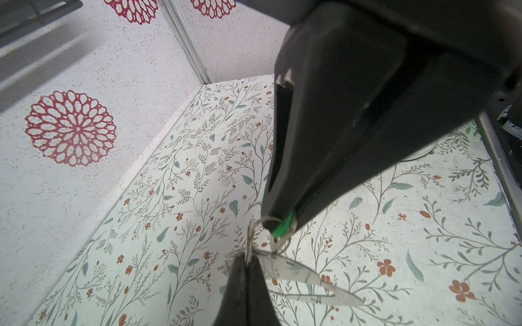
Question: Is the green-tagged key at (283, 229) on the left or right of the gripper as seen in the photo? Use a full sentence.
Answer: The green-tagged key at (283, 229) is positioned to the gripper's right.

